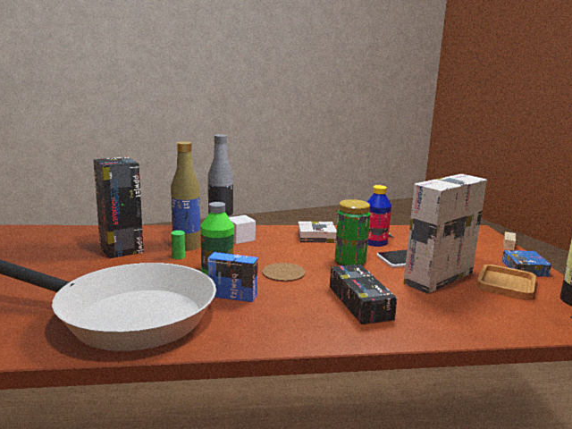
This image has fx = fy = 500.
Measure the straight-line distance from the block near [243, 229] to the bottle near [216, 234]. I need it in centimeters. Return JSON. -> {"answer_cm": 21.1}
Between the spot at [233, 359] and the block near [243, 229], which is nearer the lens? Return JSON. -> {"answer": "spot at [233, 359]"}
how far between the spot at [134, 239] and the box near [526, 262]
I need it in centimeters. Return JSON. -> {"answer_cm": 82.4}
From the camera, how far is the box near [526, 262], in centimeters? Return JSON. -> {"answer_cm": 102.3}
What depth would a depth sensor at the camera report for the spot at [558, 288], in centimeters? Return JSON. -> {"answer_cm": 97.0}
